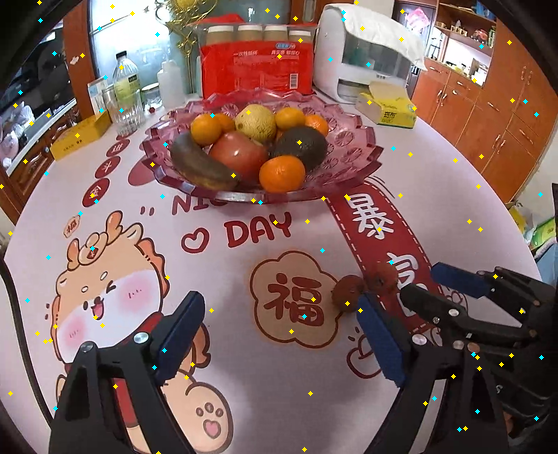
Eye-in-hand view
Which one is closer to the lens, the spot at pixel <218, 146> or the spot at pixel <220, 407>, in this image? spot at pixel <220, 407>
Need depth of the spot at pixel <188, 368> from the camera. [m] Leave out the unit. 0.135
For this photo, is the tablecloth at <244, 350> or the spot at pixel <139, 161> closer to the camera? tablecloth at <244, 350>
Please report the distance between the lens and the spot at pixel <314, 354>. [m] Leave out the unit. 0.149
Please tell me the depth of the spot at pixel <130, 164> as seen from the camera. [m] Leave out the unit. 0.278
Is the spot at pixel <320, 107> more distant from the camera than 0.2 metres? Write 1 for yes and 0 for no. 1
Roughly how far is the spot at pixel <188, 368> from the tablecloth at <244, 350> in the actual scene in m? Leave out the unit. 0.049
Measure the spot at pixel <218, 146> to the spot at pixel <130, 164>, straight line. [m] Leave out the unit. 0.198
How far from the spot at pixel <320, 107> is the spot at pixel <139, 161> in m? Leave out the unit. 0.303
